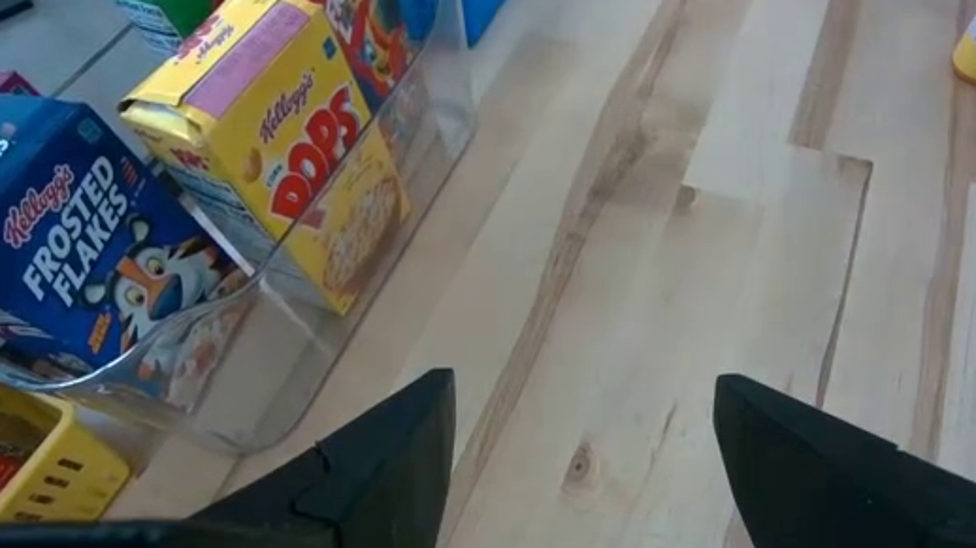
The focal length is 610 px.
### How much jaw opening does the yellow box at pixel (247,113) require? In inches, please. Tell me briefly.
It measures about 3.1 inches.

### Report the point-to-point distance between the yellow box at pixel (247,113) and the blue box at pixel (70,255). In inches, please. Tell me briefly.
Estimated: 3.2 inches.

### In the real world, how long is the yellow box at pixel (247,113)? In inches, please. Tell me briefly.
It's 4.7 inches long.

### What's the camera's distance to the blue box at pixel (70,255)? In inches, please. Tell me briefly.
Estimated at 8.4 inches.

